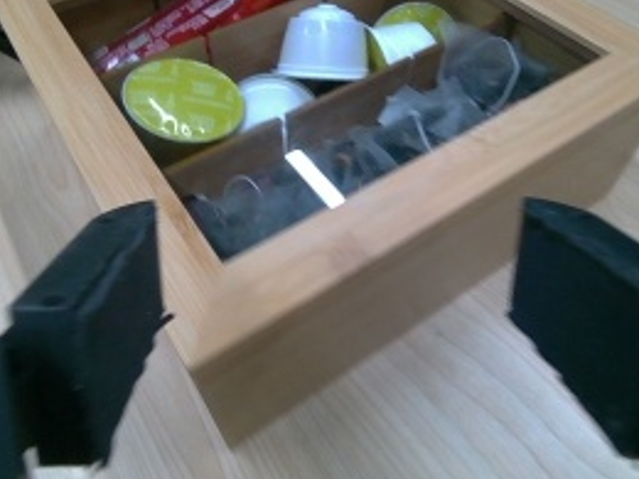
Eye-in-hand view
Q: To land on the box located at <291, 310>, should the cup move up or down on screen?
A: down
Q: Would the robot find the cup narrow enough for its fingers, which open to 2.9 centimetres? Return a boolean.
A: false
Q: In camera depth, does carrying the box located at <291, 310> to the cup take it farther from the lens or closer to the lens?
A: farther
